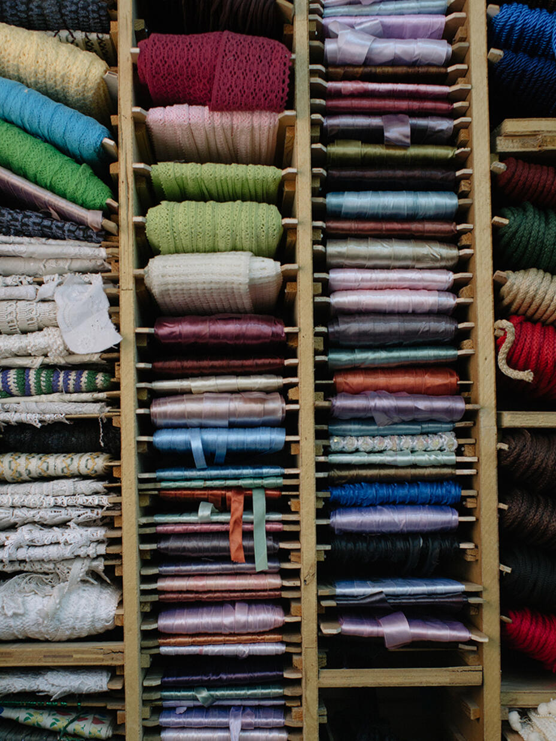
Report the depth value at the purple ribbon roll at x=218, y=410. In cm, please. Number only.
88.0

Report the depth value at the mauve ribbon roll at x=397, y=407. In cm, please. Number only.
88.9

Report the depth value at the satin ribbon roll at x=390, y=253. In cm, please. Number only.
90.9

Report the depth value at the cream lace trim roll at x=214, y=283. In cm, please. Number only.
87.2

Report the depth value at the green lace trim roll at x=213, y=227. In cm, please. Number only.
87.7

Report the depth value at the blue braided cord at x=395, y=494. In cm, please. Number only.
89.5

